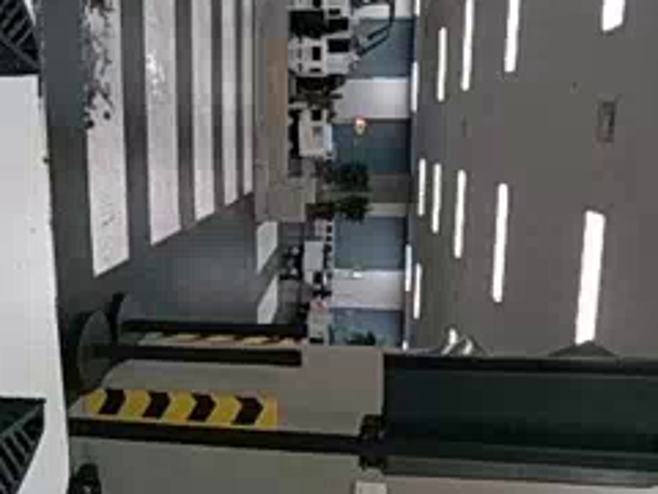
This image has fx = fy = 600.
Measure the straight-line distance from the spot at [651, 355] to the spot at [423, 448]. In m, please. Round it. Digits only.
2.34

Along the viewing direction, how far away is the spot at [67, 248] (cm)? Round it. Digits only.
217

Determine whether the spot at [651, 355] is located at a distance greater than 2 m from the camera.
yes

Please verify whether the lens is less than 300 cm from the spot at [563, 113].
no

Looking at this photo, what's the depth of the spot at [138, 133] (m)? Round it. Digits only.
2.90

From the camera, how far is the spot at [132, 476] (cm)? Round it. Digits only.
240

